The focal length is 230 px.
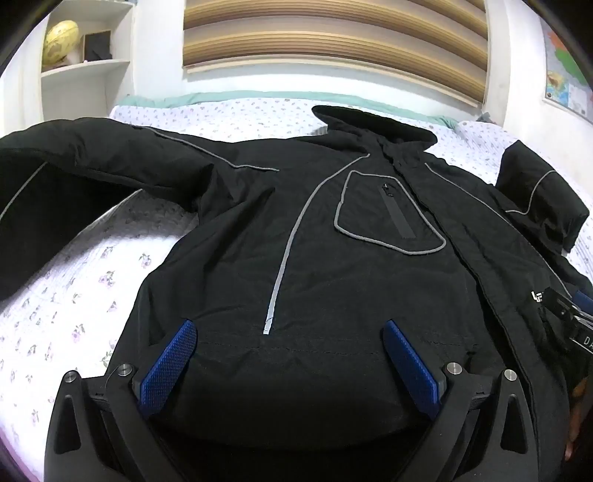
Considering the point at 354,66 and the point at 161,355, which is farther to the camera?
the point at 354,66

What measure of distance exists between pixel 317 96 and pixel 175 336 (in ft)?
3.055

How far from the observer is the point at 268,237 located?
0.182 metres

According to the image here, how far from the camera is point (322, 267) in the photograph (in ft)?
0.535

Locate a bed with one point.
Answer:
(74,282)

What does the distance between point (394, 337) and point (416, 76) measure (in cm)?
108.6

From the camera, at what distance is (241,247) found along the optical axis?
17.1 cm

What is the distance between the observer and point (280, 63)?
698 millimetres

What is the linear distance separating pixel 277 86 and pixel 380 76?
1.455 ft

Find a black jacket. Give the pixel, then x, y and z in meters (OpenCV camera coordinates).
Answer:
[334, 260], at (0.031, 0.006, 0.168)

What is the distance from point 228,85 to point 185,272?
96.9 centimetres

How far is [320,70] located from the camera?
2.339 feet

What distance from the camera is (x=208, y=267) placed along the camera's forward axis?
0.484 feet

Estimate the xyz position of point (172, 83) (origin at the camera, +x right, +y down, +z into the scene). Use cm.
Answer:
(-54.2, -75.9, 71.5)

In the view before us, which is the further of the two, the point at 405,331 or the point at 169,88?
the point at 169,88

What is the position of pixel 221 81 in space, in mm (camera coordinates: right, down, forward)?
(-303, -724, 739)

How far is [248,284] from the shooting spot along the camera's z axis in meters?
0.148

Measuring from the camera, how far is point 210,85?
74.8cm
